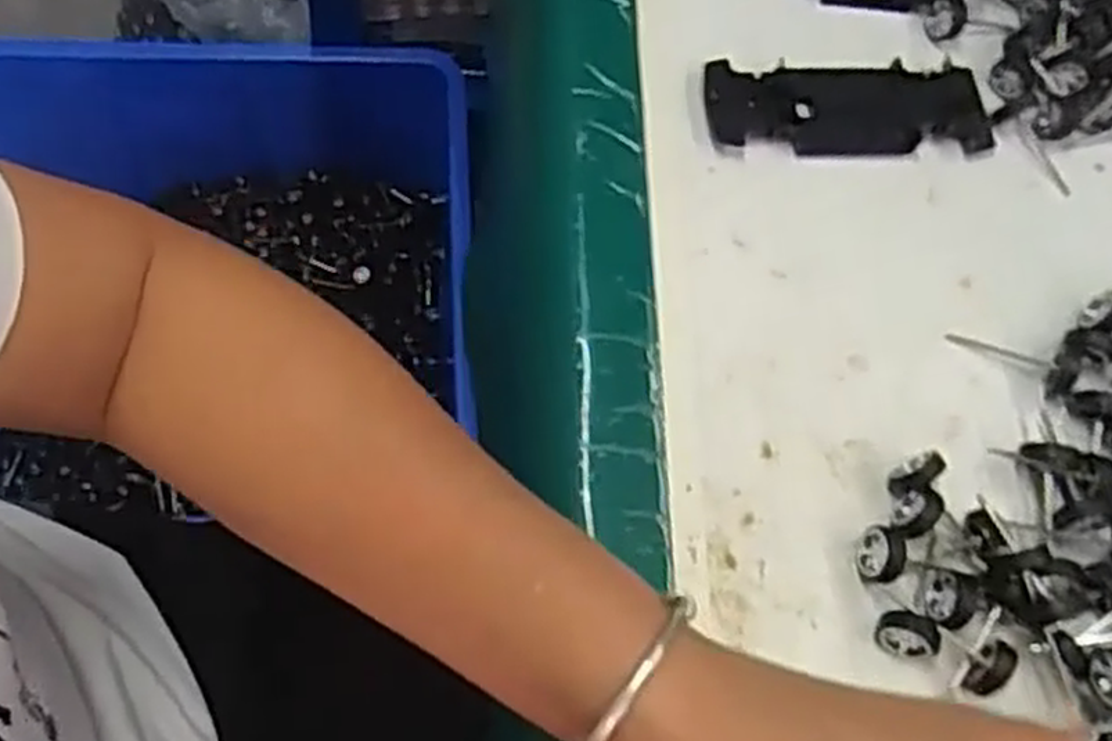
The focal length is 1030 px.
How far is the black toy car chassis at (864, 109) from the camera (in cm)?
45.7
